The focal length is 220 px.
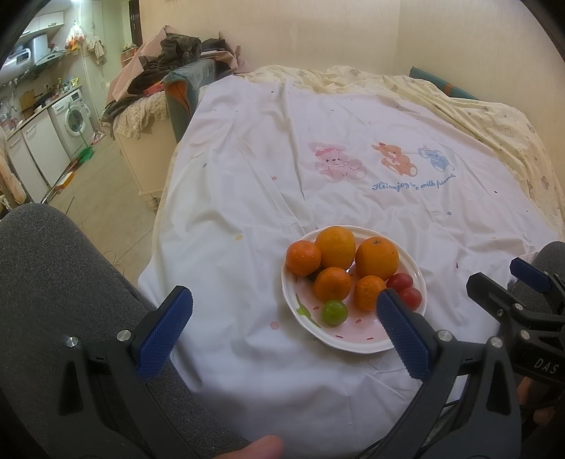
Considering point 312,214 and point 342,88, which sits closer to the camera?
point 312,214

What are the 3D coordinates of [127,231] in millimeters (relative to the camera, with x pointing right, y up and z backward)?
(-839, -25, -948)

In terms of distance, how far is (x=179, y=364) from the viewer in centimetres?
18.0

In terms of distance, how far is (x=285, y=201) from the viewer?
0.37m

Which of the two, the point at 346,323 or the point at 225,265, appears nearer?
the point at 346,323

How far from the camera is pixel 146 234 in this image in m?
0.93

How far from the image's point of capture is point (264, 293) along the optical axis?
9.72 inches

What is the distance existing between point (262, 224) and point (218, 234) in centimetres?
7.0

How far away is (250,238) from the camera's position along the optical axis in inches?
11.85

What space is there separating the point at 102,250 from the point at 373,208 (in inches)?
49.55

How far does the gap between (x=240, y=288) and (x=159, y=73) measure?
855 millimetres

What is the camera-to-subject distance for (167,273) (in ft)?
0.87

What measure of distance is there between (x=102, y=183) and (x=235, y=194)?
162.8cm

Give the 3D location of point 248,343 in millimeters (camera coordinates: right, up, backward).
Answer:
(-38, -123, -203)

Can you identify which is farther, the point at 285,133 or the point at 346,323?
the point at 285,133

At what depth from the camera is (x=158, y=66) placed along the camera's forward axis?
57.3 cm

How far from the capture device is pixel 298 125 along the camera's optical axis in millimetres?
563

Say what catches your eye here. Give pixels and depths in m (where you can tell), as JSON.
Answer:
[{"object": "washing machine", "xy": [72, 118]}, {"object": "green fruit", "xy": [334, 311], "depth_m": 0.225}]
